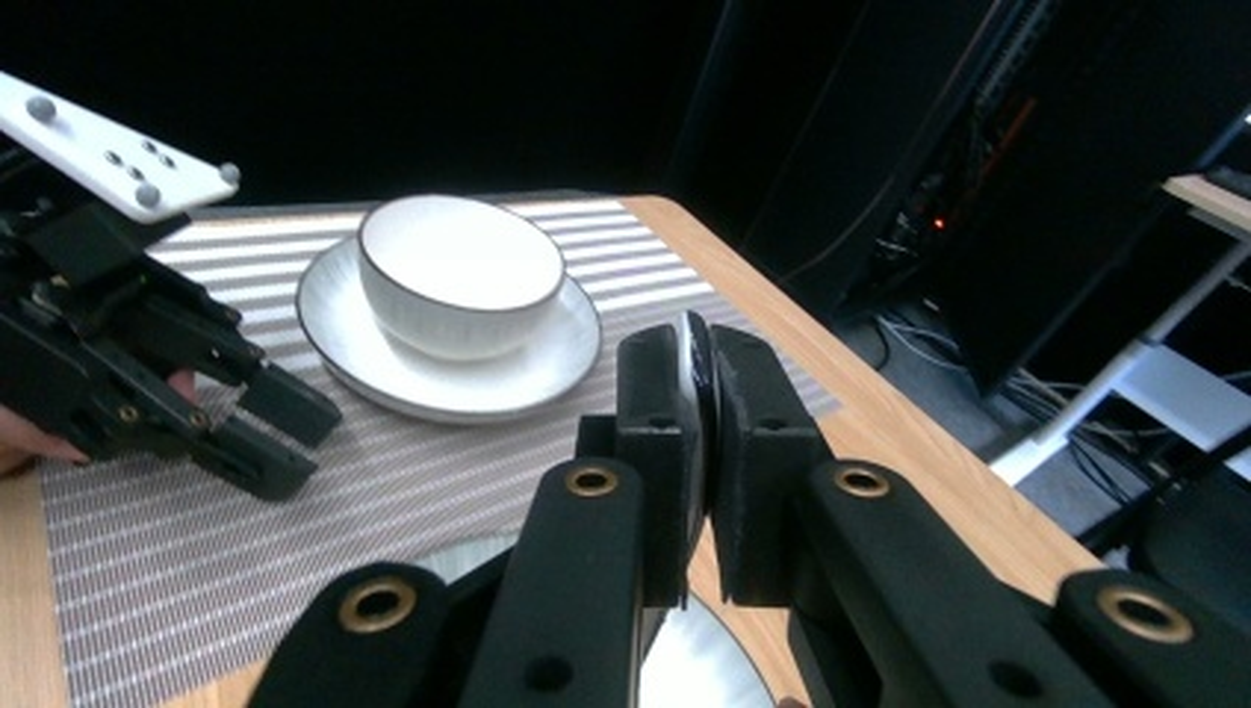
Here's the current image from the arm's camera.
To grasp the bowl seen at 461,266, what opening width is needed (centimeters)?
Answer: 11 centimeters
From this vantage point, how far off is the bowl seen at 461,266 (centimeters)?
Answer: 40 centimeters
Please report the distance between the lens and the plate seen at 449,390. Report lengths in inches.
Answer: 14 inches
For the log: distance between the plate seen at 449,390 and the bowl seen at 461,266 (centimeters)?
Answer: 8 centimeters
